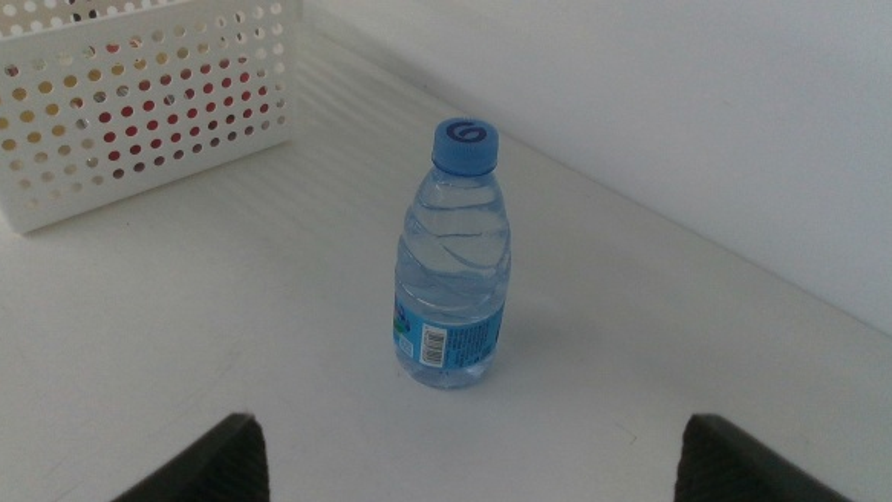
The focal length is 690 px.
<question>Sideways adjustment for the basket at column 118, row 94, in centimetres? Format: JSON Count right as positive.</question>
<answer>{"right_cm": -22.2}</answer>
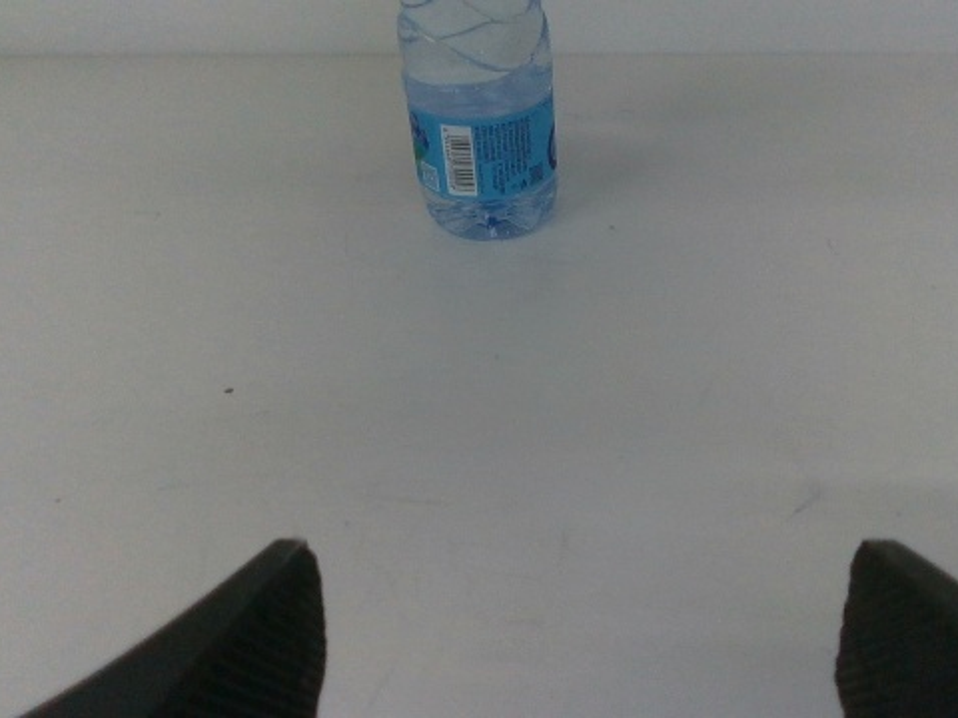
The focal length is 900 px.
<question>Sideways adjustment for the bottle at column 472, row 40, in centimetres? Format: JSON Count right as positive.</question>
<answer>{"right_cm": -3.4}</answer>
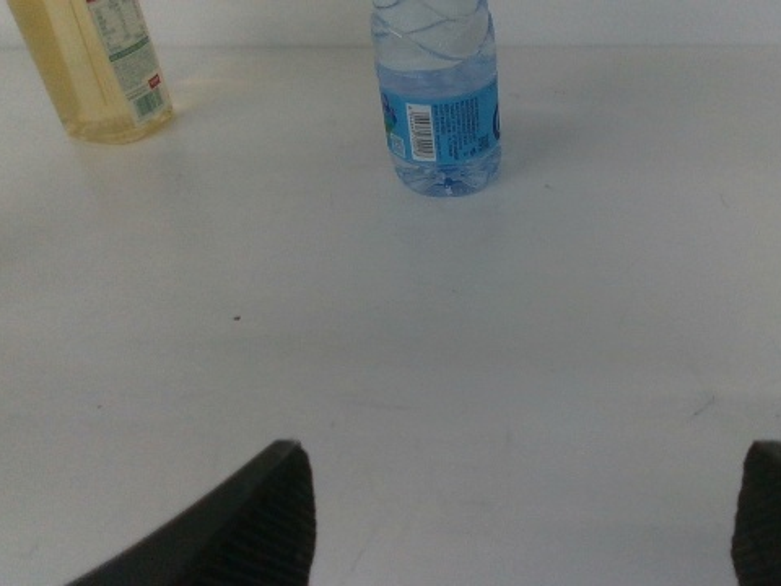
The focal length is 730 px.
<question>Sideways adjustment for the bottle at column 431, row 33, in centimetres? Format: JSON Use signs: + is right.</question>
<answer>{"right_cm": -3.6}</answer>
